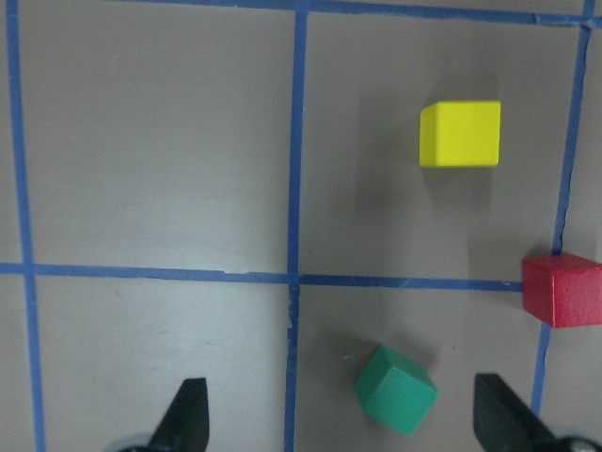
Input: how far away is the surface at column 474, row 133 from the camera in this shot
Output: 33.4 cm
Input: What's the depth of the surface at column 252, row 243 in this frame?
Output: 39.4 cm
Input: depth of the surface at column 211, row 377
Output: 41.2 cm
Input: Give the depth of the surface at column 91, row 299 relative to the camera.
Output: 39.8 cm
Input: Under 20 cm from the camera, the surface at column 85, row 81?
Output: nope
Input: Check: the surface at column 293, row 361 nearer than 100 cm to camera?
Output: yep
